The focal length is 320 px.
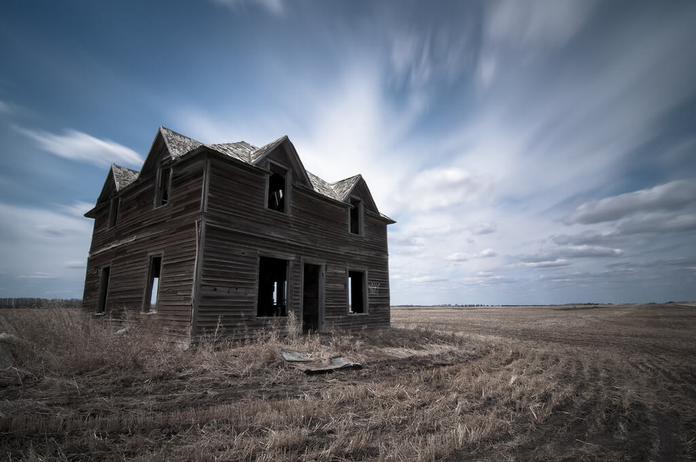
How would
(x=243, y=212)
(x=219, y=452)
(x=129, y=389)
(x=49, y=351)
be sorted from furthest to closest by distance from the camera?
(x=243, y=212), (x=49, y=351), (x=129, y=389), (x=219, y=452)

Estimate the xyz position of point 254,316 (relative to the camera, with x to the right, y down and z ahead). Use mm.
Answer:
(-3205, 2925, 10844)

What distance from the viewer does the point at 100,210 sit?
17453mm

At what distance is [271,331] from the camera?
36.6 ft

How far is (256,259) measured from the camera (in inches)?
444

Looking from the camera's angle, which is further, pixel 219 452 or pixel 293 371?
pixel 293 371

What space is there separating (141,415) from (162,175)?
34.9 feet

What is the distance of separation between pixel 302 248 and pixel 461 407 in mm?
9112

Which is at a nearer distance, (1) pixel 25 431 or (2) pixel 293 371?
(1) pixel 25 431

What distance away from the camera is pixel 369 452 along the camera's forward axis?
3555 mm

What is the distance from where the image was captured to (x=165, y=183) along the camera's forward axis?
12.8 m

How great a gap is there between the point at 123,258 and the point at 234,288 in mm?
6519

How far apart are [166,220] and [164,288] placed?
2.48 metres

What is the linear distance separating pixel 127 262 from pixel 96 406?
33.1ft

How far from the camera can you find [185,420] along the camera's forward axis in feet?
14.0

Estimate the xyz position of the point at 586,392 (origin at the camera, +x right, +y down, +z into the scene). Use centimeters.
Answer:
(488, 330, 646)

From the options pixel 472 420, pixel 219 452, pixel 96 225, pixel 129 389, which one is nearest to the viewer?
pixel 219 452

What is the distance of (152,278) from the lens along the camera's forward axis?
39.3 ft

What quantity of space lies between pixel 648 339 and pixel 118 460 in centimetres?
2160

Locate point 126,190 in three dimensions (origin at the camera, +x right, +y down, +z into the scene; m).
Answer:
(-9.96, -1.81, 14.19)

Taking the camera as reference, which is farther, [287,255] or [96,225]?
[96,225]

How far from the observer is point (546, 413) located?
16.6ft

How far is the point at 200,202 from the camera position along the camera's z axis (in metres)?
10.3
